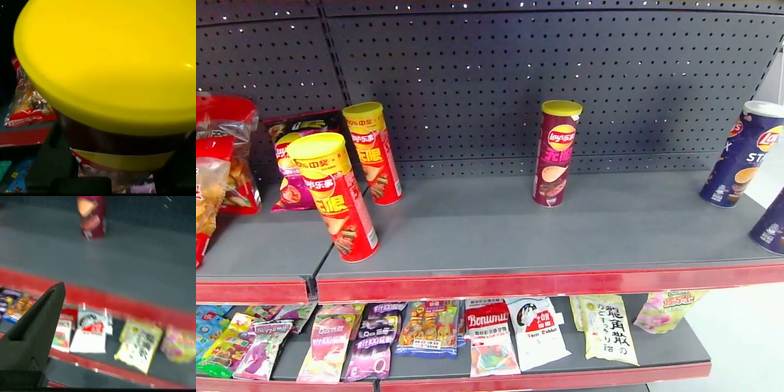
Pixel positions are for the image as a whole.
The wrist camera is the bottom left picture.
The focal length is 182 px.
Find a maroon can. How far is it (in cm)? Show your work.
Location: (91, 216)
Endpoints: (80, 218), (104, 217)
Apparent size = √((104 - 80)² + (218 - 217)²) = 24 px
Real size ≈ 5.8 cm
Distance = focal length · real size / apparent size = 182 · 5.8 / 24 = 44.0 cm
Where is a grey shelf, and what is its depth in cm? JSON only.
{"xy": [165, 256], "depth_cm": 45.3}
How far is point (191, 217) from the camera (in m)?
0.50
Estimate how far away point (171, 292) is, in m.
0.37
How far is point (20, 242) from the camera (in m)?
0.46
